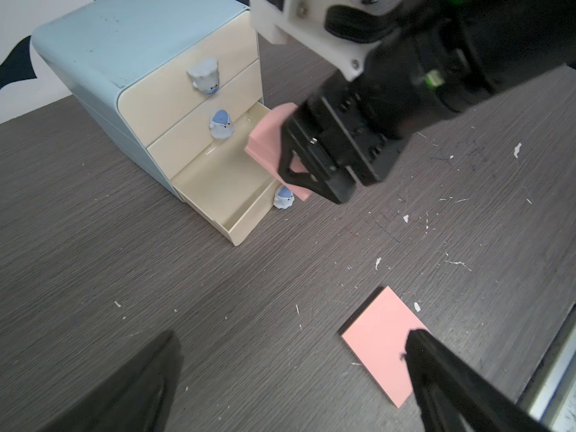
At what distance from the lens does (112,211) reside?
32.5 centimetres

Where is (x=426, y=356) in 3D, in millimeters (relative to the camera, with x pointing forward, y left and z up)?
(87, -49, -47)

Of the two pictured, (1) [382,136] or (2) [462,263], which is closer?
(1) [382,136]

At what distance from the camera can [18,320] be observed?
10.57 inches

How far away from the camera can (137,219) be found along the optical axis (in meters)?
0.321

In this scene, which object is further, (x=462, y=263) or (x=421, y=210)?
(x=421, y=210)

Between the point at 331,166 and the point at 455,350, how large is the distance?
247mm

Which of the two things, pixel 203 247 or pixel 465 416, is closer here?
pixel 465 416

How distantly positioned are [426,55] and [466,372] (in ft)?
0.414

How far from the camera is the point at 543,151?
37.9 centimetres

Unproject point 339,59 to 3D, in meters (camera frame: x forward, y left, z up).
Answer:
(0.142, -0.031, 0.088)

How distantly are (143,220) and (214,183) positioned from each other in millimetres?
103

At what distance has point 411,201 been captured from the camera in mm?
337

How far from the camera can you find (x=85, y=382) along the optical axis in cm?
24.6

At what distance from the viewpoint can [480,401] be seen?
64 mm

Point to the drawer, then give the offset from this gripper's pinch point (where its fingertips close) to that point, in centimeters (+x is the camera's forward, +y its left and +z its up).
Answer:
[116,49], offset (10.8, 14.9, 18.3)

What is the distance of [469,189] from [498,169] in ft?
0.218

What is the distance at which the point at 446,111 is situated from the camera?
0.423ft
